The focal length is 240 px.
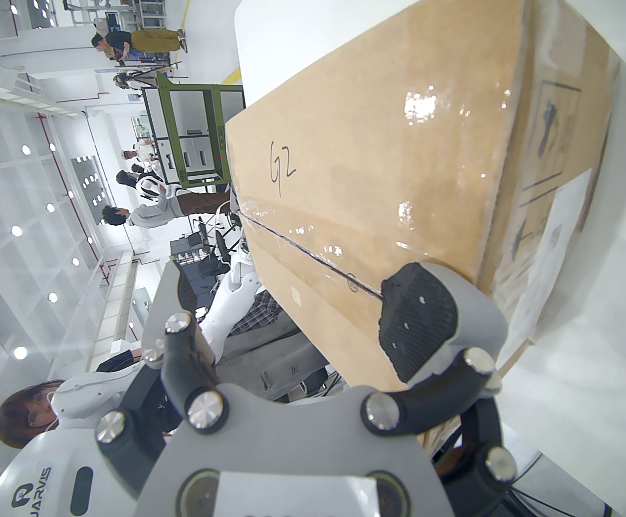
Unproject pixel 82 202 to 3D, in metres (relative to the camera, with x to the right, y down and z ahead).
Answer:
(-5.297, -1.137, 5.293)

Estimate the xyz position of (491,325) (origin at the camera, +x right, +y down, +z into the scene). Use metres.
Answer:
(0.057, 0.023, 0.067)

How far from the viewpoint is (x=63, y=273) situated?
4.59 meters

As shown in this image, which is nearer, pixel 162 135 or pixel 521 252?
pixel 521 252

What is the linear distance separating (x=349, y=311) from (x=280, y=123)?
0.14 meters

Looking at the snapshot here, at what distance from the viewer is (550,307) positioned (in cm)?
18.4

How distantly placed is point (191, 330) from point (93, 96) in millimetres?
7187

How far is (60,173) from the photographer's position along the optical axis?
16.397ft

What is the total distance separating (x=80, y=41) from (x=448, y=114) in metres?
6.89

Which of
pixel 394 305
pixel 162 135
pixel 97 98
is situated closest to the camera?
pixel 394 305

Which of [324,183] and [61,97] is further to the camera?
[61,97]

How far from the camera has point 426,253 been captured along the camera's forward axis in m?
0.09

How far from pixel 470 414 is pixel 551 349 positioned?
21.6 cm

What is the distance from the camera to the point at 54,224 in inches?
186.29

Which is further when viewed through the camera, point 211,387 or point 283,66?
point 283,66

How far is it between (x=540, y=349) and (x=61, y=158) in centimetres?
778.6

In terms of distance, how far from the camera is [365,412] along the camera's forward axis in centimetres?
5.4

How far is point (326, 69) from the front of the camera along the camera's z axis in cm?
10.4

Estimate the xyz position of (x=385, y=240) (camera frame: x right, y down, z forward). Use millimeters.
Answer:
(36, -4, 105)

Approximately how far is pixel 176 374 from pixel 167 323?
0.02 metres

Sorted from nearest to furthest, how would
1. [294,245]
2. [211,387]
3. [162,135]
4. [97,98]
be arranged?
[211,387] < [294,245] < [162,135] < [97,98]

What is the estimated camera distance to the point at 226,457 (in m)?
0.05

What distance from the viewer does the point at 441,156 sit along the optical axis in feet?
0.23
